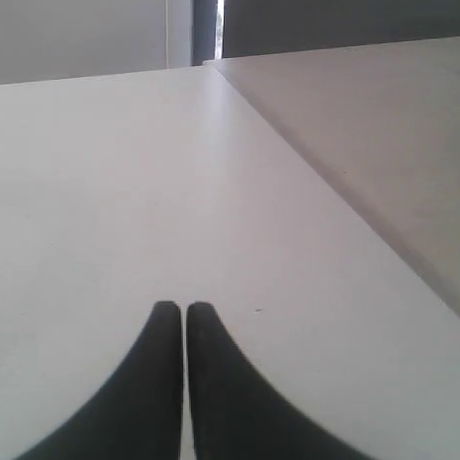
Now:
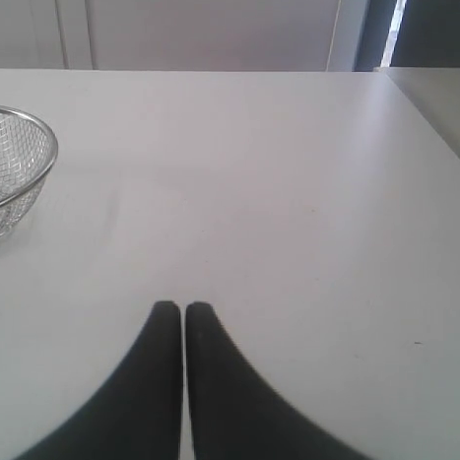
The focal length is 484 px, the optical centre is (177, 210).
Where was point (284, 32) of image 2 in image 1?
[120, 34]
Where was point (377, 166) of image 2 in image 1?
[214, 157]
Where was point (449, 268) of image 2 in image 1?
[281, 243]
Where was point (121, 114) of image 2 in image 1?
out of view
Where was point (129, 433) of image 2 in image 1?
on the gripper
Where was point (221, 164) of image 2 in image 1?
[63, 175]
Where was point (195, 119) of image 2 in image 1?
[33, 132]
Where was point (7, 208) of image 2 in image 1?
out of view
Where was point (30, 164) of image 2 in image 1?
out of view
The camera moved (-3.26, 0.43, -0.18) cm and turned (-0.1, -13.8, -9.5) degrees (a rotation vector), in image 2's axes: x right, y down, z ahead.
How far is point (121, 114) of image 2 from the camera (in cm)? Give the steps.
In image 1: out of view, so can't triangulate
Estimated depth ~ 59.1 cm
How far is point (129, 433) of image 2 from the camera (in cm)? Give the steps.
In image 1: it moves with the camera, so can't triangulate
Estimated depth ~ 6.6 cm
